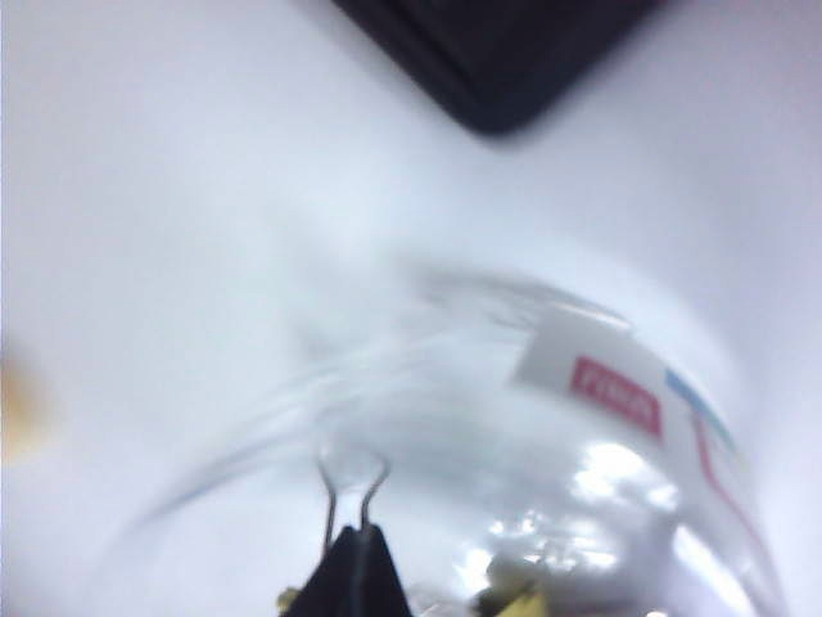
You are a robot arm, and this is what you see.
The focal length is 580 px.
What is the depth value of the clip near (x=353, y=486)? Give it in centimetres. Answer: 14.8
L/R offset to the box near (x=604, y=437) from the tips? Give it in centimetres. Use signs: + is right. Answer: 4.6
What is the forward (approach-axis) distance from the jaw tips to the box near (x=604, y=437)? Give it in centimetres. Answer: 2.8
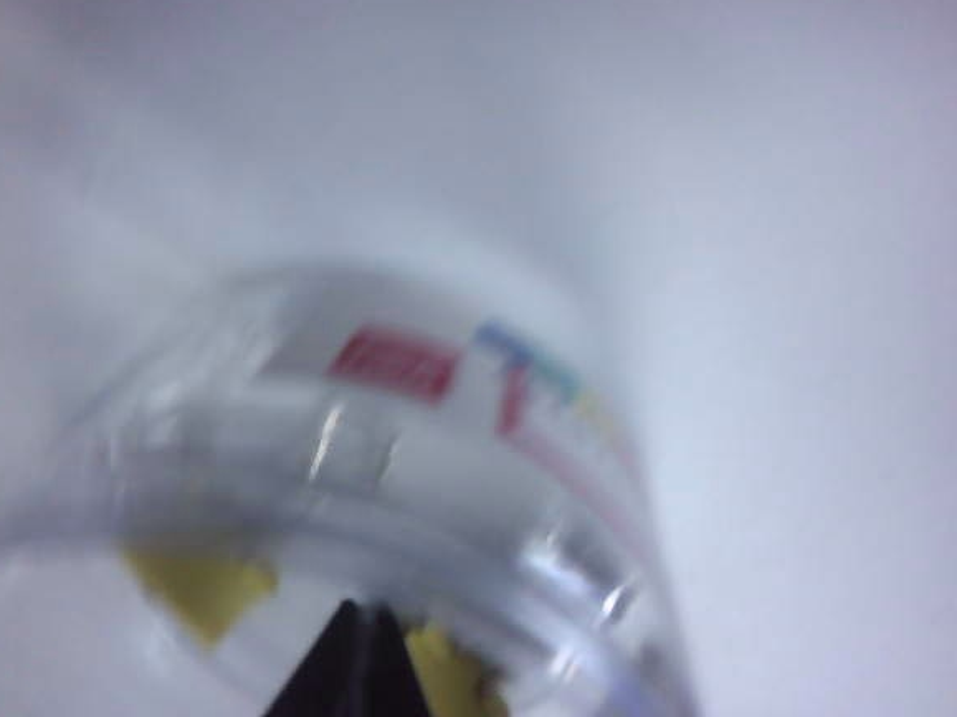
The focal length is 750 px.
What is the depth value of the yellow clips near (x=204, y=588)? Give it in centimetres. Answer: 13.2
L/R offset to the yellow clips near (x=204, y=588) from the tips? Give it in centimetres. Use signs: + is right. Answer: -3.3
